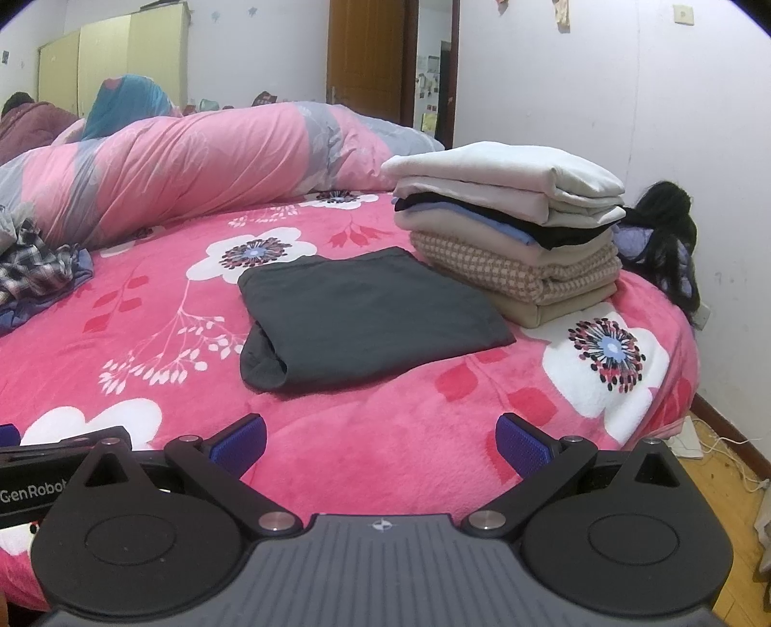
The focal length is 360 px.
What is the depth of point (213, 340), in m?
0.39
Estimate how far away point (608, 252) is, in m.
0.44
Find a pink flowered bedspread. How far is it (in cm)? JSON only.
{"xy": [143, 347], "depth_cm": 37.4}
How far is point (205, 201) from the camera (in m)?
0.76
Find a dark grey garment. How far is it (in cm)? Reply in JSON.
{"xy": [336, 325], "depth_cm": 37.0}
